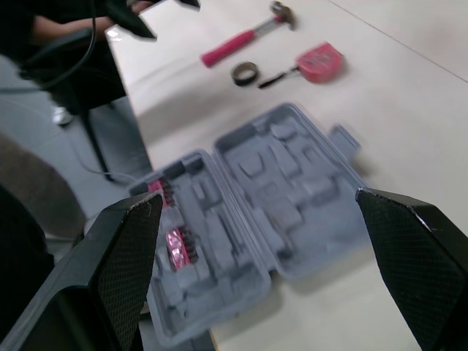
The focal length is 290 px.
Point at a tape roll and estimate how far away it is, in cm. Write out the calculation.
Position in the image: (244, 73)
Edge pixels: (233, 79), (258, 67)
Size in the image = √((258 - 233)² + (79 - 67)²) = 28 px
True size ≈ 4.3 cm
Distance = focal length · true size / size in the image = 290 · 4.3 / 28 = 44.5 cm
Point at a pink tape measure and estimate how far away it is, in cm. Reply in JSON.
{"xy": [319, 63], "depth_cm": 40.3}
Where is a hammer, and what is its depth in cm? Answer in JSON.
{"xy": [283, 14], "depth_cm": 48.7}
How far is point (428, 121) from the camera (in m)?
0.32
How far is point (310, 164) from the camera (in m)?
0.33
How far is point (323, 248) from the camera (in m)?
0.28
